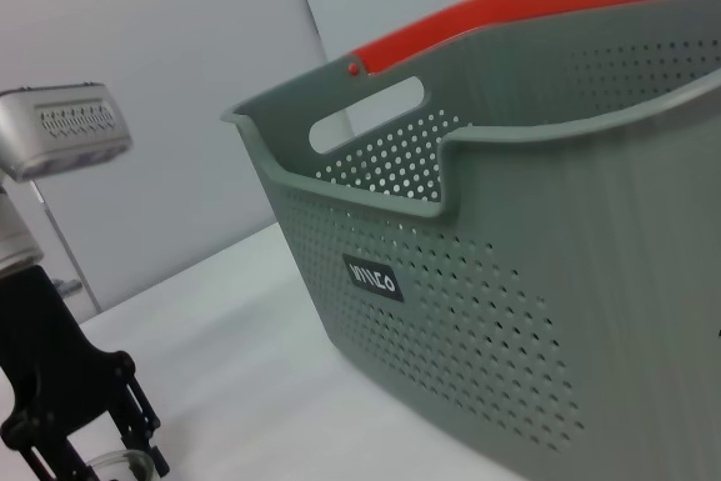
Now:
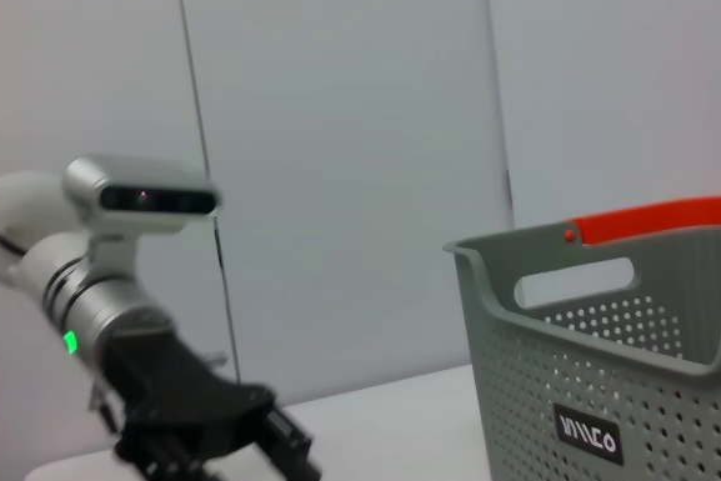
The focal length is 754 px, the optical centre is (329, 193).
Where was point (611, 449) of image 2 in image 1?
[392, 288]
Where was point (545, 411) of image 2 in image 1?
[338, 261]
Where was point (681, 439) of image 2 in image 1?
[439, 272]
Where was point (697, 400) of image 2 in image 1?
[443, 236]
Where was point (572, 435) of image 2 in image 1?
[362, 280]
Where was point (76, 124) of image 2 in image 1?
out of view
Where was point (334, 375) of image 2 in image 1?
[181, 249]
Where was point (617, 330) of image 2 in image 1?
[418, 150]
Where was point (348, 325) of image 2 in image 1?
[182, 197]
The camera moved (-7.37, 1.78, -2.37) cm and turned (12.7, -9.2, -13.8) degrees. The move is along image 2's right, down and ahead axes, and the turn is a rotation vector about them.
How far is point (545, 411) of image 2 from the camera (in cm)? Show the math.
Match in image 1: (338, 261)
Lens distortion: small
Without the rotation = (338, 261) rotated by (-12.7, 9.2, 13.8) degrees = (424, 452)
Parallax in x = 424 - 545 = -121 px
Pixels from centre = 424 - 329 = 95 px
Depth = (focal length × move right - pixels from centre × move ahead) / parallax = (754 × (-7.37) - 95 × (-2.37)) / (-121) = (-5556.98 - (-225.15)) / (-121) = -5331.83 / (-121) = 44.1 cm
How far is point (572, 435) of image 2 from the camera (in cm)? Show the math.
Match in image 1: (362, 280)
Lens distortion: small
Without the rotation = (362, 280) rotated by (-12.7, 9.2, 13.8) degrees = (445, 480)
Parallax in x = 445 - 572 = -127 px
Pixels from centre = 445 - 329 = 116 px
Depth = (focal length × move right - pixels from centre × move ahead) / parallax = (754 × (-7.37) - 116 × (-2.37)) / (-127) = (-5556.98 - (-274.92)) / (-127) = -5282.06 / (-127) = 41.6 cm
